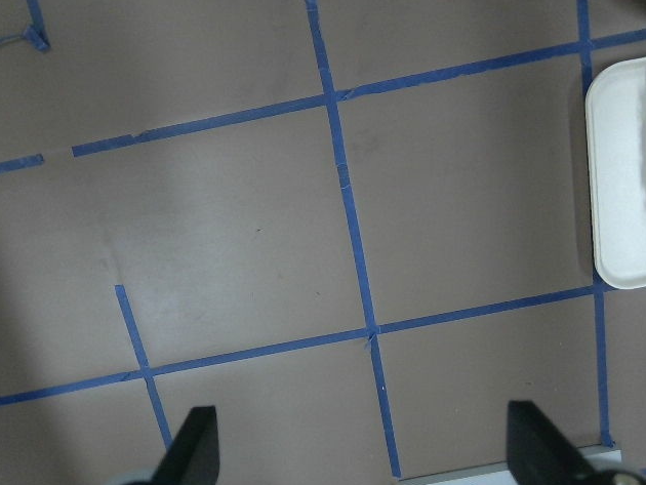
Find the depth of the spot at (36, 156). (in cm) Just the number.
45.5

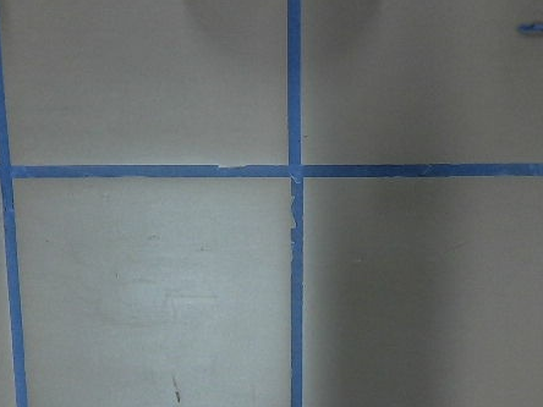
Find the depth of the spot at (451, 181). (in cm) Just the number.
45.1

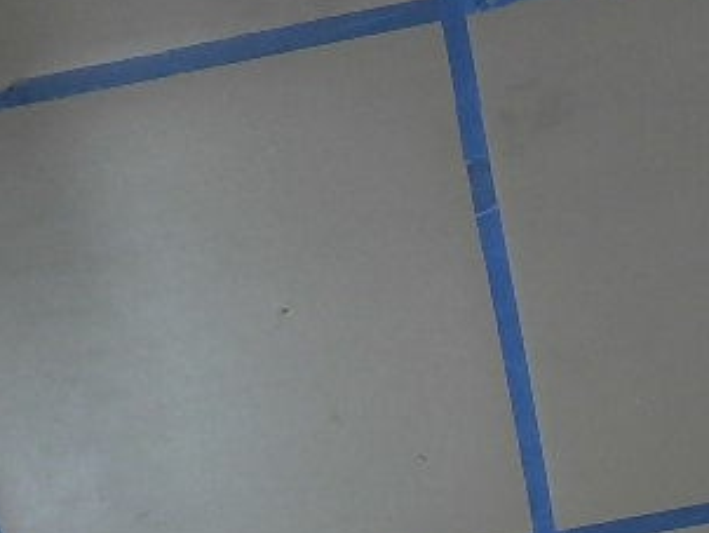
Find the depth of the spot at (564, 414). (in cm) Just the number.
47.2

